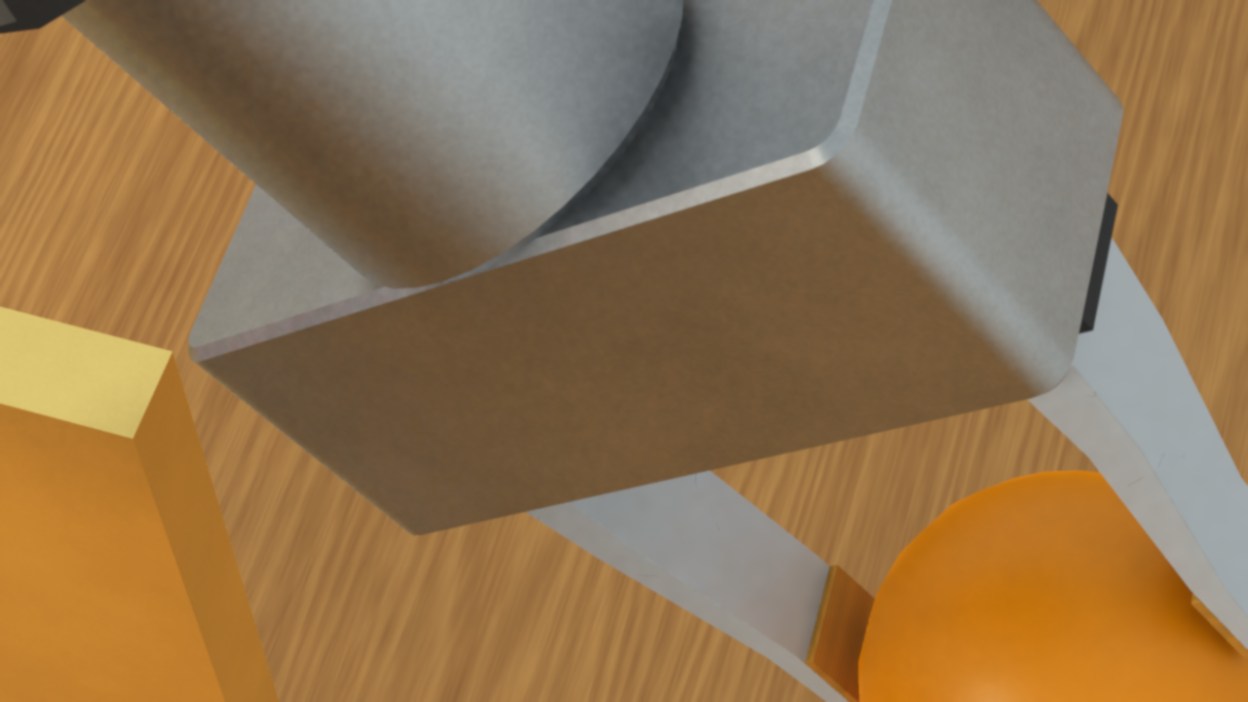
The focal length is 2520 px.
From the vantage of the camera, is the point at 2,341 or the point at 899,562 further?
the point at 2,341

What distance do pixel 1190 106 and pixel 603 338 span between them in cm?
148.1

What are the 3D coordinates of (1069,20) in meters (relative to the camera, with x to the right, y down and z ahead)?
(0.320, -0.237, 1.816)

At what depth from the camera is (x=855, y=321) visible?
341 millimetres

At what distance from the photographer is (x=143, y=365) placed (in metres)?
0.484

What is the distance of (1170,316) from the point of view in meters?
1.686

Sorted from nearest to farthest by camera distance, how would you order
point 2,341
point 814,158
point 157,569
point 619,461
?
point 814,158 < point 619,461 < point 2,341 < point 157,569

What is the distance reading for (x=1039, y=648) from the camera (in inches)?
16.41

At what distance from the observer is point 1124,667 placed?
1.358 ft

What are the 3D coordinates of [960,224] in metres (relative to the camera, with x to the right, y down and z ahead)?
(0.044, -0.016, 0.330)

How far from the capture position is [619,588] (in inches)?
62.36

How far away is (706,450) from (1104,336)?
6.1cm

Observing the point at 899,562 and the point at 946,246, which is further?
the point at 899,562

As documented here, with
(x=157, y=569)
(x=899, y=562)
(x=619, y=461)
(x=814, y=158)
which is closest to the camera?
(x=814, y=158)

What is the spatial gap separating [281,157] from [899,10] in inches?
3.32

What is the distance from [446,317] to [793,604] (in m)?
0.123

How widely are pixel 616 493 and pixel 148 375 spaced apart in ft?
0.332

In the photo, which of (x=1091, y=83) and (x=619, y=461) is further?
(x=619, y=461)

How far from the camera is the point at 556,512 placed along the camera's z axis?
43.5 cm

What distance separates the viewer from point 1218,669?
418 mm

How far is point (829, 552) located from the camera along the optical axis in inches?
62.85

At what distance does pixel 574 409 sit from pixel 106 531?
17.3cm

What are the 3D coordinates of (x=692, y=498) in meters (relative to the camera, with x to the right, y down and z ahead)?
(0.012, 0.027, 0.453)
